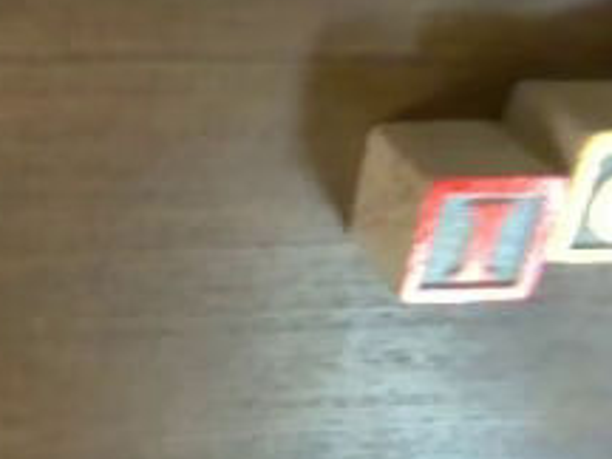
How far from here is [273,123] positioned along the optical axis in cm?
20.9

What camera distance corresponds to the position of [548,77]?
0.738 ft

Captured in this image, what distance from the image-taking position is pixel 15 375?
22.0cm

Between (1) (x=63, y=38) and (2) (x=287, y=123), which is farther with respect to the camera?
(2) (x=287, y=123)

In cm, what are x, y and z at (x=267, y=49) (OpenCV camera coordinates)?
(-0.9, -3.8, 20.0)

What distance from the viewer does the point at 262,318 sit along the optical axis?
0.234m

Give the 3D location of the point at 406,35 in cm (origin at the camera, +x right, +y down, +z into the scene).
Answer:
(2.0, -4.1, 20.9)

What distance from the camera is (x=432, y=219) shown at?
7.74 inches

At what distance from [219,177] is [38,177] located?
0.135ft

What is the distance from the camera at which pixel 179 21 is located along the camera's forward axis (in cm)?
19.1

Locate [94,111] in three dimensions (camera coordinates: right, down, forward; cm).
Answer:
(-4.5, -2.5, 19.4)

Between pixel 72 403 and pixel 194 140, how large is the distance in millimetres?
77

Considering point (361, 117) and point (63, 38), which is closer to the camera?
point (63, 38)

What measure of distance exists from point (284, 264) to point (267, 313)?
1.4cm

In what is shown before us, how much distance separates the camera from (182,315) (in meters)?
0.226

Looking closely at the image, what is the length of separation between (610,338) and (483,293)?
7.7cm

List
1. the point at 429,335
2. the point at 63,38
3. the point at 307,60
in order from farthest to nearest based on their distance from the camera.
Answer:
1. the point at 429,335
2. the point at 307,60
3. the point at 63,38

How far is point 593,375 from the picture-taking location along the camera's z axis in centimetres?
27.7

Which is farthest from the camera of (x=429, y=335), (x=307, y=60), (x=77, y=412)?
(x=429, y=335)

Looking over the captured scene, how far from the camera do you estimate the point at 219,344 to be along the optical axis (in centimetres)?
23.3

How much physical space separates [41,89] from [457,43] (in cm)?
9.0

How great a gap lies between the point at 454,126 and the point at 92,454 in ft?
0.401

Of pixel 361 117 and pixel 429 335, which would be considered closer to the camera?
pixel 361 117
